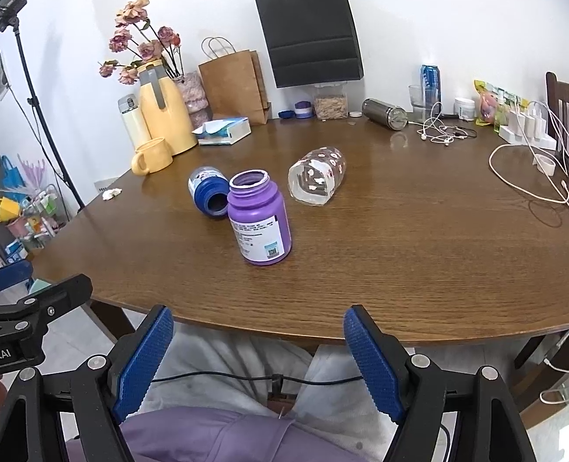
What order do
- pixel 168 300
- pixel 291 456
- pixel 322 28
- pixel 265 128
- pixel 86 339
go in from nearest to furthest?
pixel 291 456 → pixel 168 300 → pixel 322 28 → pixel 265 128 → pixel 86 339

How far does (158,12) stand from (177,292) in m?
1.005

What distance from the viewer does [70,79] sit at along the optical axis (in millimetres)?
872

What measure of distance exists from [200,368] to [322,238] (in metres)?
0.281

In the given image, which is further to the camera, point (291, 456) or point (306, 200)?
point (306, 200)

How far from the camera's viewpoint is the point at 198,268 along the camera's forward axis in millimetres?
325

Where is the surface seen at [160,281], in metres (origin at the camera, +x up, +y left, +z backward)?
(-0.065, 0.158, -0.314)

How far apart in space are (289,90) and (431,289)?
0.798 m

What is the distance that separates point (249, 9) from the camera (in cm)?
64.5

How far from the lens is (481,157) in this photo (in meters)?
0.449

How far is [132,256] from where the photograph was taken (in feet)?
1.206

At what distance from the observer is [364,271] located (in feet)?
0.912

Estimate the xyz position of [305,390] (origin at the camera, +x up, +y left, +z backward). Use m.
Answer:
(-0.228, -0.035, -0.337)

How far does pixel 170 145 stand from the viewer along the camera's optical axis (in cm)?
72.2

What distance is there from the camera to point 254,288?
0.936 ft

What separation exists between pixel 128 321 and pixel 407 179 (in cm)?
74.0

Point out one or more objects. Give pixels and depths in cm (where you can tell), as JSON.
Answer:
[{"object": "clear patterned cup", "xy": [317, 176]}, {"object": "blue bottle", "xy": [209, 190], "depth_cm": 37.7}, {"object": "brown table", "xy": [415, 253], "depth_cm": 28.3}]

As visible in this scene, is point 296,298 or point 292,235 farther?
point 292,235
